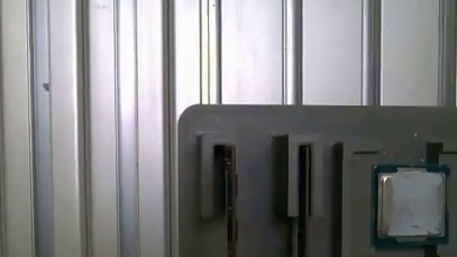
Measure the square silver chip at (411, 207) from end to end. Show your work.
Actual size ~ 3.2 cm
Edge pixels: (411, 167), (411, 239)
Apparent size = 239 - 167 = 72 px
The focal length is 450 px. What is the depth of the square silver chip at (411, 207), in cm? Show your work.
Depth = focal length * actual size / apparent size = 450 * 3.2 / 72 = 20.0 cm
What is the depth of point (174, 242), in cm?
20.9
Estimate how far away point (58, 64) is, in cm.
20.3
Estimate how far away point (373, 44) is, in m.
0.213
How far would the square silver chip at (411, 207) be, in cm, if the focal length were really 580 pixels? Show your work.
Depth = focal length * actual size / apparent size = 580 * 3.2 / 72 = 25.8 cm
